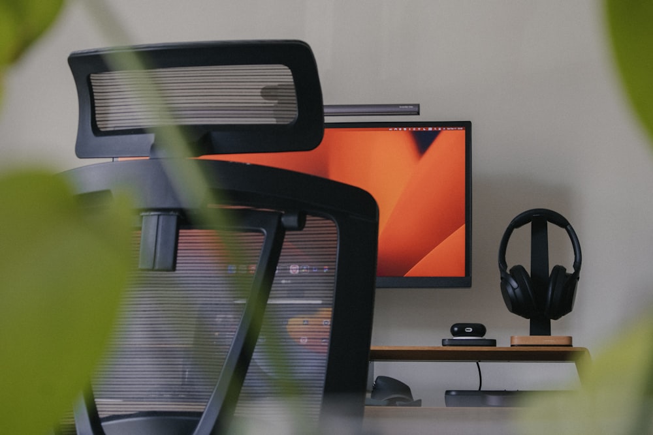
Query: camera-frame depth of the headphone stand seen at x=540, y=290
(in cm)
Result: About 209.8 centimetres
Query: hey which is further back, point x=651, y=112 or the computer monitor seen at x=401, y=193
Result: The computer monitor seen at x=401, y=193
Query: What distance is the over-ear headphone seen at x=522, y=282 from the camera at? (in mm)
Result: About 2067 millimetres
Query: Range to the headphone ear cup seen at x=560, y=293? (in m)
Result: About 2.049 metres
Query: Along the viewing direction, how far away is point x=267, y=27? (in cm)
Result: About 256.0 centimetres
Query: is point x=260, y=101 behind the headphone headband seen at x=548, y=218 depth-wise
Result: Nope
